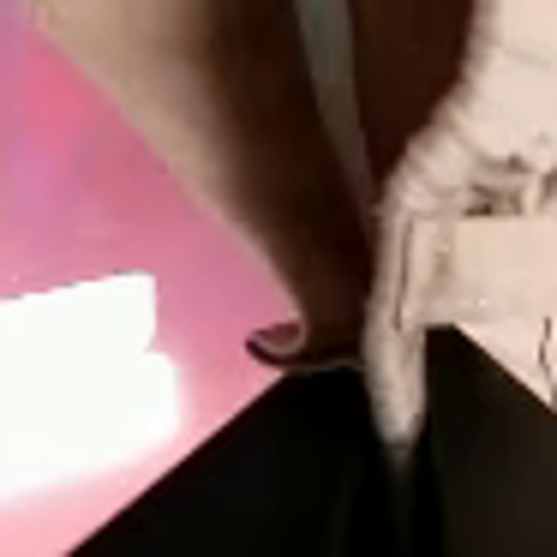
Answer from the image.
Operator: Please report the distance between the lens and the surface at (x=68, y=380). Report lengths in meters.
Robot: 0.196 meters
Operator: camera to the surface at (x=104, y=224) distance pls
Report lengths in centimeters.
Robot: 18.7 centimeters
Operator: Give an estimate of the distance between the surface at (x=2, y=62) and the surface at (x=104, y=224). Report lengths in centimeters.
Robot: 2.8 centimeters
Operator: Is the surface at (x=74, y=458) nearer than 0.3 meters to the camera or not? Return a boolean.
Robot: True
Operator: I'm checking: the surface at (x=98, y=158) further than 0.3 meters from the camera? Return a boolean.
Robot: False
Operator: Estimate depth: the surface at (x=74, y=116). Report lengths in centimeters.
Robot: 17.6 centimeters
